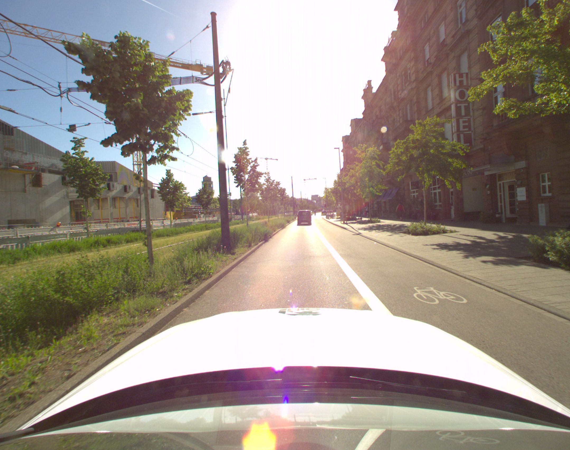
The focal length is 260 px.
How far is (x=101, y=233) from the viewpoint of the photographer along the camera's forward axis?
1846 cm

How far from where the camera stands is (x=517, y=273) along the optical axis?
17.2 ft

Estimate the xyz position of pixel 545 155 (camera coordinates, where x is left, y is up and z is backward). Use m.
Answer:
(-12.20, 3.19, -11.26)

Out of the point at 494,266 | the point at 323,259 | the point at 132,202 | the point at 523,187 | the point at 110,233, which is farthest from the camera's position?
the point at 132,202

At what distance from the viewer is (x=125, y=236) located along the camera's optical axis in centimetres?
1842

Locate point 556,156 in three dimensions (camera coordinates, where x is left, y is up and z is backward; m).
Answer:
(-12.10, 3.00, -10.71)

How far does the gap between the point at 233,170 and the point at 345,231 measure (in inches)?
356

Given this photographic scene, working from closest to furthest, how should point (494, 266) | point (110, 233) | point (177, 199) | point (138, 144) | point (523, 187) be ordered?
point (138, 144) → point (494, 266) → point (523, 187) → point (110, 233) → point (177, 199)

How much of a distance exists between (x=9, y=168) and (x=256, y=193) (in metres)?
26.5

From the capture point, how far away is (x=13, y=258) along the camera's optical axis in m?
10.8

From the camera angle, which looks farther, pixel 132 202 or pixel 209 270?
pixel 132 202

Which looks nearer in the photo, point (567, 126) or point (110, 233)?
point (567, 126)

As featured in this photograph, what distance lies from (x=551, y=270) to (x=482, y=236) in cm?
560

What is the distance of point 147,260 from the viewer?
579 centimetres

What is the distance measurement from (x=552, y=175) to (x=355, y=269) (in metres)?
11.7

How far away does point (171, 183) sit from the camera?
84.6 ft

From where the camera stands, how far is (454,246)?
8740 millimetres

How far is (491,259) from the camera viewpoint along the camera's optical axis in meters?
6.54

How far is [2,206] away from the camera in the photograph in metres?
26.4

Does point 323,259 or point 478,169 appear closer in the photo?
point 323,259

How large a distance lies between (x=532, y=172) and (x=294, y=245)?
12.4 metres

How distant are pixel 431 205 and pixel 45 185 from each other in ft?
134

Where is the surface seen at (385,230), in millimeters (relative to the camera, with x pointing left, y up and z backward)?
(-6386, -357, -16000)
